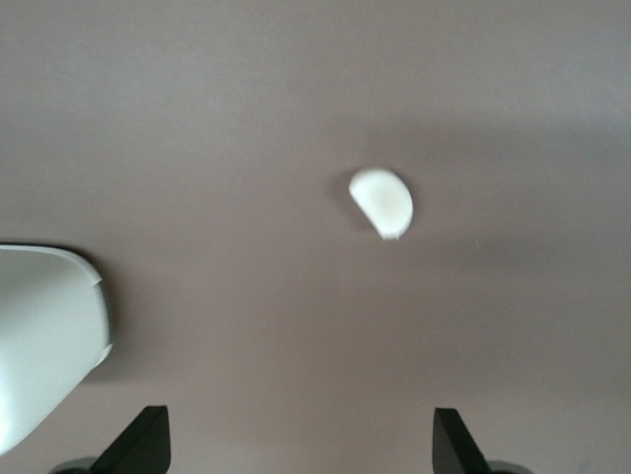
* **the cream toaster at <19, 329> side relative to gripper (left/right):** left
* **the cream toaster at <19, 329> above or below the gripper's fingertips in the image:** above
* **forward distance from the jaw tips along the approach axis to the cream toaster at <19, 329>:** 16.7 centimeters
